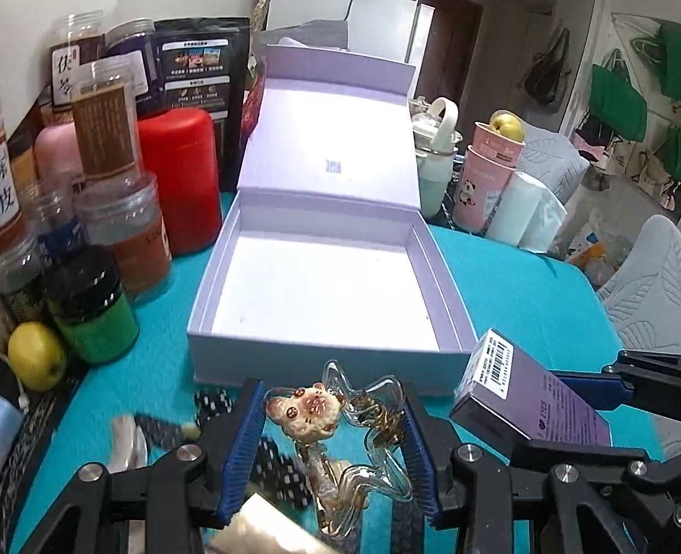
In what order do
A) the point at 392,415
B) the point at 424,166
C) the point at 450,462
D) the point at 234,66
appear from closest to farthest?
the point at 450,462, the point at 392,415, the point at 234,66, the point at 424,166

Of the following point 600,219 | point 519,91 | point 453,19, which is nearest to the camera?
point 600,219

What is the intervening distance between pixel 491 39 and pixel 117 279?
145.12 inches

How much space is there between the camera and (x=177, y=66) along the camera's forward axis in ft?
1.063

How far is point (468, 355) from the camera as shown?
0.797 ft

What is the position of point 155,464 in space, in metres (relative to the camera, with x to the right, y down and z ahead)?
(-0.045, 0.045, 0.064)

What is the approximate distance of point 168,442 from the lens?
7.77 inches

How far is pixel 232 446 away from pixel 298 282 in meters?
0.279

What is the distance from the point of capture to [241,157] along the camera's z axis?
1.401ft

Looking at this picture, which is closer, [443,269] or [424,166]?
[443,269]

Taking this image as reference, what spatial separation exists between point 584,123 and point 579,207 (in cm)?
56.7

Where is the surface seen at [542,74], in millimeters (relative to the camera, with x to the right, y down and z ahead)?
(1334, -1346, 1649)

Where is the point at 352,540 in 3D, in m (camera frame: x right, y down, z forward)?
(0.010, 0.168, 0.171)

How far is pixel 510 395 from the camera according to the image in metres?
0.110

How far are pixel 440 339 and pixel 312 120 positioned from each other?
1.064 feet

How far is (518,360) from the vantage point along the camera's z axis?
5.08 inches

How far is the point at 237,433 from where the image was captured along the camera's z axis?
0.270 feet

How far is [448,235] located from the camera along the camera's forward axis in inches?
19.04

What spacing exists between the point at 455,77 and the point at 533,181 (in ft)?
11.385

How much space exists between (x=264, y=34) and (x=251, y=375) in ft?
2.153

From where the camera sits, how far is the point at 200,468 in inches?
2.65

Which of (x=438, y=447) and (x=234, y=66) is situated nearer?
(x=438, y=447)

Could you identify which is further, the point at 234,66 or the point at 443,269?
the point at 234,66
